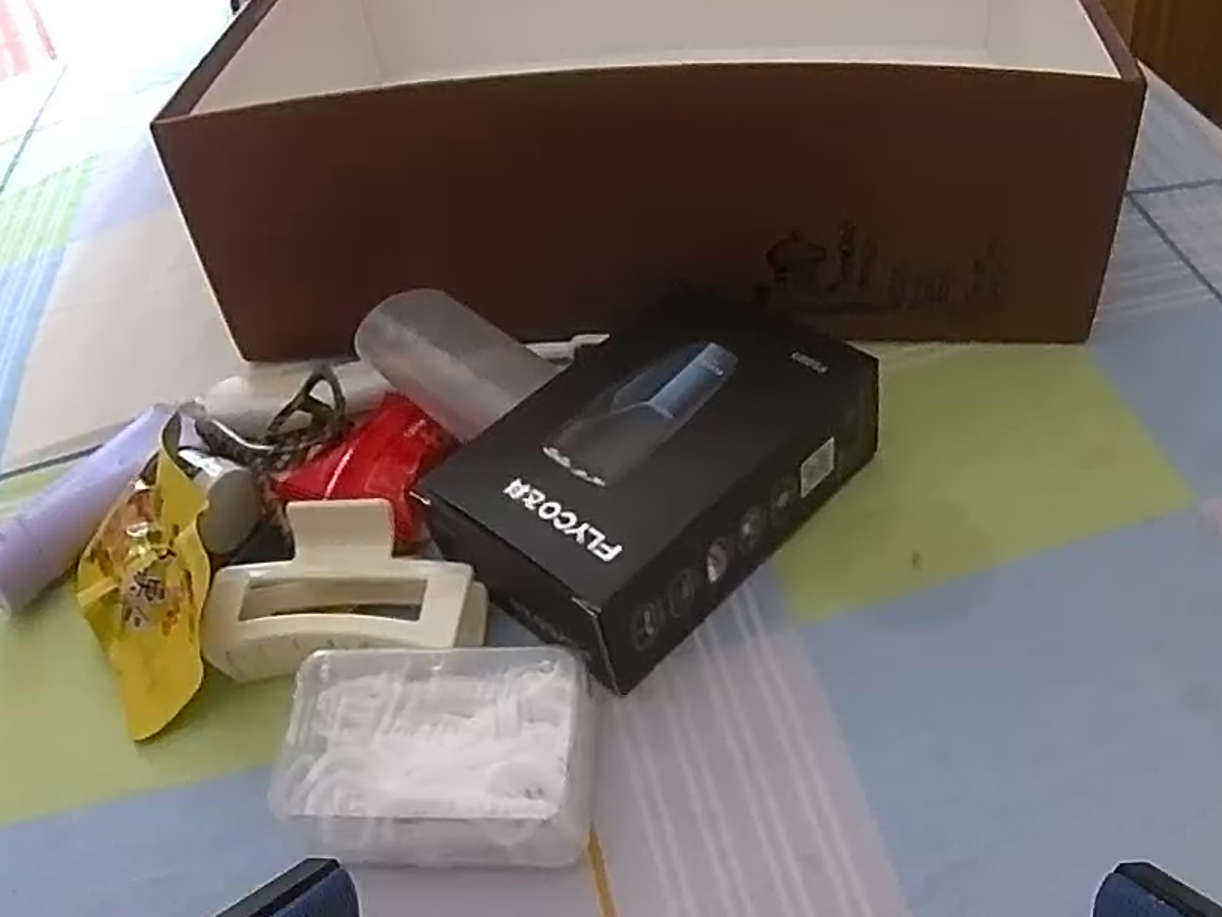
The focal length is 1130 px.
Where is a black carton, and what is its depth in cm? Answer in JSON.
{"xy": [641, 481], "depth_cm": 32.2}
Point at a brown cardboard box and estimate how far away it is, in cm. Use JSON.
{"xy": [842, 87], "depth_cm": 32.9}
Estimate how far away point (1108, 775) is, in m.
0.306
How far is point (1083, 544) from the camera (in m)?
0.357
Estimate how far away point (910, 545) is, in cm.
36.1
